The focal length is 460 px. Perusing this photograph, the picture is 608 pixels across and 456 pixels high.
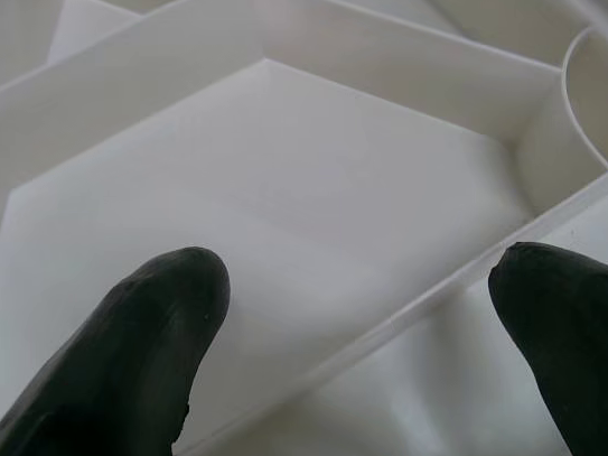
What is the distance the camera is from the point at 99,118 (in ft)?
0.52

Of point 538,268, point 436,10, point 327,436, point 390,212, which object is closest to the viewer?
point 538,268

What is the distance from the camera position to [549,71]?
5.50 inches

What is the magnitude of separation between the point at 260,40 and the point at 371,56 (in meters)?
0.04

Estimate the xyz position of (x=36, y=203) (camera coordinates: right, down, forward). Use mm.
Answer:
(-87, -8, 153)

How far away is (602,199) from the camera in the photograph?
0.420 ft

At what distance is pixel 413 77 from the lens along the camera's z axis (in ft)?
0.51

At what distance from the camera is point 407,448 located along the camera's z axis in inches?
4.18

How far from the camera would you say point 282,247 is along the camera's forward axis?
0.14 m

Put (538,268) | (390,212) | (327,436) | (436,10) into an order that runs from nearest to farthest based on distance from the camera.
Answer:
(538,268) → (327,436) → (390,212) → (436,10)

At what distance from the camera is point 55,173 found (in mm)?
154

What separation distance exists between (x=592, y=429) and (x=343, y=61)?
0.436 feet

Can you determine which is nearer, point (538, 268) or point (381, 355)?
point (538, 268)

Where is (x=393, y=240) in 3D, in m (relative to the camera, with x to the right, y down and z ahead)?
(0.027, 0.004, 0.138)

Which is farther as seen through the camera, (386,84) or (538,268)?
(386,84)

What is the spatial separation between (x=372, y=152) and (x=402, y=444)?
0.286ft

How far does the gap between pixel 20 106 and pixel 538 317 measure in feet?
0.51

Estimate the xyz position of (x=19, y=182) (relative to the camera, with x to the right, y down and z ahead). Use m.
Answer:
(-0.093, -0.015, 0.154)

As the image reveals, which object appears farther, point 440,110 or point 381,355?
point 440,110

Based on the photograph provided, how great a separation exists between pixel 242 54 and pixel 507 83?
0.09 metres

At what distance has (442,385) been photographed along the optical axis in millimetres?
110

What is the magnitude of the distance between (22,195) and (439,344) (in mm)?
139

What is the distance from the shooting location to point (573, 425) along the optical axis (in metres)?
0.07
